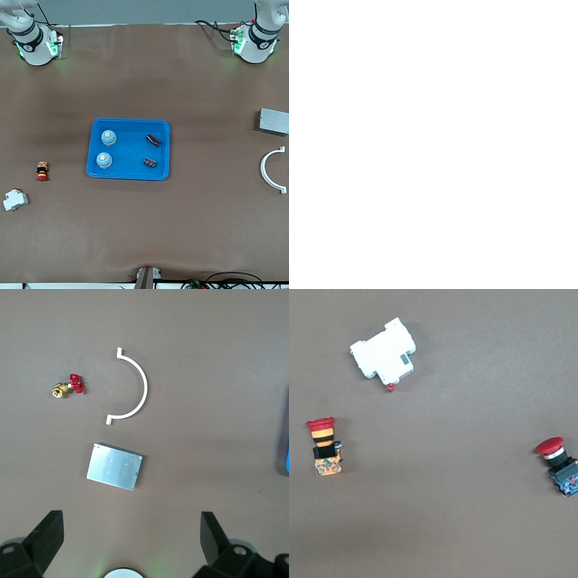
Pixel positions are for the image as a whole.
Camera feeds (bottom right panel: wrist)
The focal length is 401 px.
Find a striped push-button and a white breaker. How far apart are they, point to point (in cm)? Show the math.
Striped push-button: at (325, 447), depth ≈ 54.2 cm
White breaker: at (384, 352), depth ≈ 51.4 cm
Difference in the image plane ≈ 14.6 cm
Depth difference = 54.2 - 51.4 = 2.8 cm
Straight-line distance = √(difference in the image plane² + depth difference²) = √(14.6² + 2.8²) = 14.9 cm
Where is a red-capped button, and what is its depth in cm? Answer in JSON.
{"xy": [559, 463], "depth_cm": 54.4}
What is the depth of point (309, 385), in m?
0.556
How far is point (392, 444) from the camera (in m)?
0.567
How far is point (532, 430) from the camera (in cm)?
56.1
